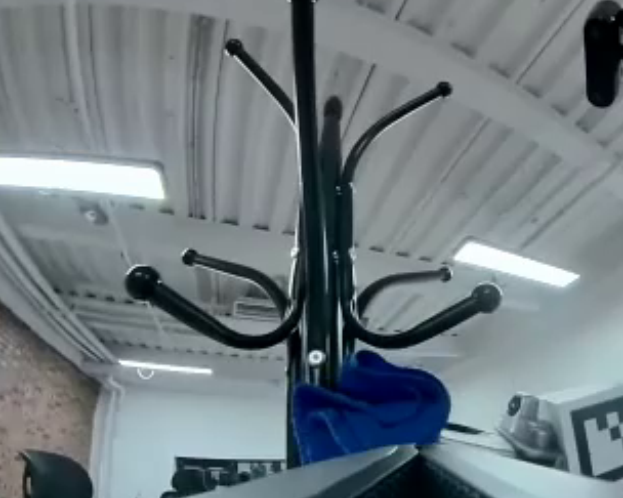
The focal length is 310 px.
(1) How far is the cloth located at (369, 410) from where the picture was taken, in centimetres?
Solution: That's 15.8 cm.
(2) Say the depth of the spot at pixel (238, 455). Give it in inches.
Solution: That's 169.1 in.
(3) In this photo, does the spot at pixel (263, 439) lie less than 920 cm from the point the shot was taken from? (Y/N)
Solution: Y
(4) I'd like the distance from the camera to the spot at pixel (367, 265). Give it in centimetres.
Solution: About 265.6 cm from the camera.
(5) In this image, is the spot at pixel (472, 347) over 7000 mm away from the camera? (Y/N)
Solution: N
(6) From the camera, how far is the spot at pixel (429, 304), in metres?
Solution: The depth is 3.589 m.
